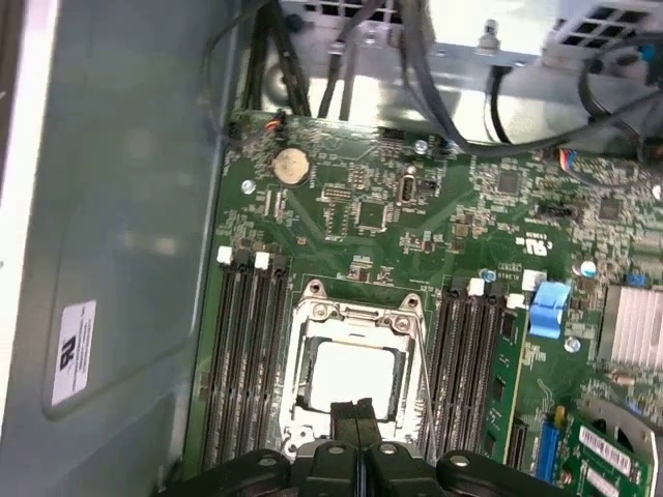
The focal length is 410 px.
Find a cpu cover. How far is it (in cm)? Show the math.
Location: (357, 316)
Edges: (285, 367), (426, 362)
Apparent size = sqrt((426 - 285)**2 + (367 - 362)**2) = 141 px
Real size ~ 7.9 cm
Depth = focal length * real size / apparent size = 410 * 7.9 / 141 = 23.0 cm
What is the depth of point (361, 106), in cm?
24.8
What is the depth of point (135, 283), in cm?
16.1
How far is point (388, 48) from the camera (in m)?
0.246
